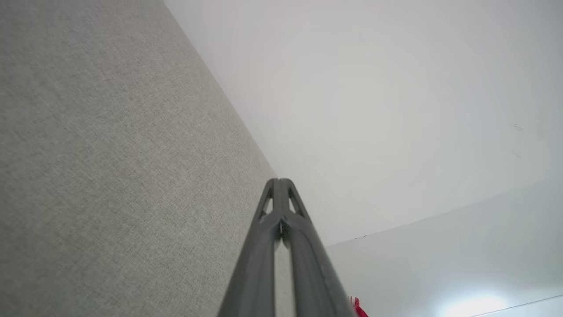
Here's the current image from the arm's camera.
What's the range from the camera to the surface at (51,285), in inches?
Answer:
4 in
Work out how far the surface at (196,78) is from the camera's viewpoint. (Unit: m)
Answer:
0.33 m
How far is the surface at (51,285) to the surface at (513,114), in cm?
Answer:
83 cm
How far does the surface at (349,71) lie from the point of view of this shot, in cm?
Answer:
52 cm
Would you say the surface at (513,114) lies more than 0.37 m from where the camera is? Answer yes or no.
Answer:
yes
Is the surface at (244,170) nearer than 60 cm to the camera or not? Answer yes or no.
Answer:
yes
